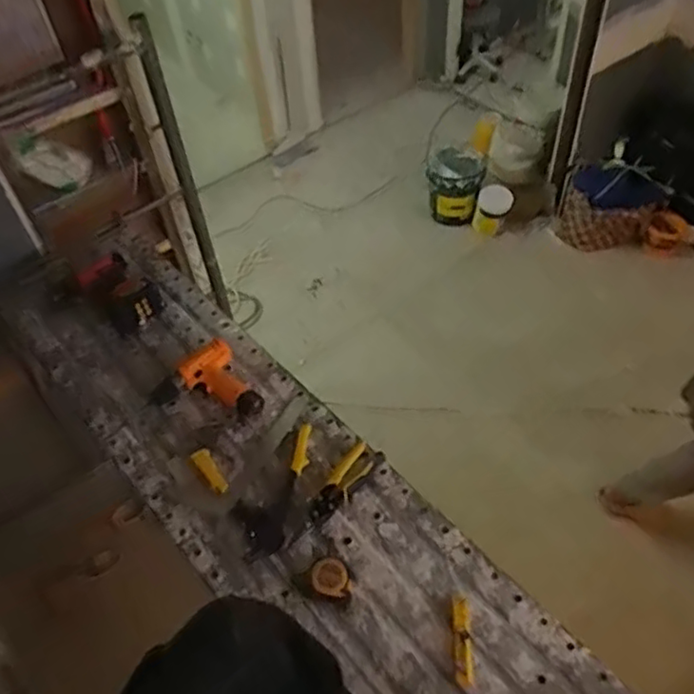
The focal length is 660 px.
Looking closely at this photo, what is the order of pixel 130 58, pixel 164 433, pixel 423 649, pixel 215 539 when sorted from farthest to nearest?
pixel 130 58, pixel 164 433, pixel 215 539, pixel 423 649

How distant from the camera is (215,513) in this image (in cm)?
119.1

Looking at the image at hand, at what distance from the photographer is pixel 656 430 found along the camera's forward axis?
8.568ft

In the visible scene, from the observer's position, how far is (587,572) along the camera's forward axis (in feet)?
8.78

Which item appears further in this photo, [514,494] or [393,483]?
[514,494]

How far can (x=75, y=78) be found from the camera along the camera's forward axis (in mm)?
1491

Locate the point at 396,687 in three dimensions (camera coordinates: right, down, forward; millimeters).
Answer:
(74, 507, 985)

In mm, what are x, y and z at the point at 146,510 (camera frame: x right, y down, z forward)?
(-767, 625, 2536)

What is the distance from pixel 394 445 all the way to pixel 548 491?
0.67 metres

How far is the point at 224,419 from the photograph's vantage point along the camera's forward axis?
132.1 centimetres

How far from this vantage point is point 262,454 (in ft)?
4.04

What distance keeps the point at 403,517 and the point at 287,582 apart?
228 millimetres

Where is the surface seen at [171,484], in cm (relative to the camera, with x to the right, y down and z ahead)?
(-32.3, 25.3, 121.9)

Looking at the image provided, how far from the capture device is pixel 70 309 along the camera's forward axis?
1537 millimetres

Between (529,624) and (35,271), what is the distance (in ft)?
4.72

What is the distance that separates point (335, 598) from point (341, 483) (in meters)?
0.21

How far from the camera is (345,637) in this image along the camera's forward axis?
1042 mm

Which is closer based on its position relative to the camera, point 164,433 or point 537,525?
point 164,433

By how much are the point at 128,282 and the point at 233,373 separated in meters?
0.36

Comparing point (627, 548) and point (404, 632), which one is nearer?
point (404, 632)

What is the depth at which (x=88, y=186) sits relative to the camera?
1.79 m

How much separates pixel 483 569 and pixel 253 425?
50.3cm

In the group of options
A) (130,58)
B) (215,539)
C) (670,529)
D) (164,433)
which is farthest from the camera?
(670,529)
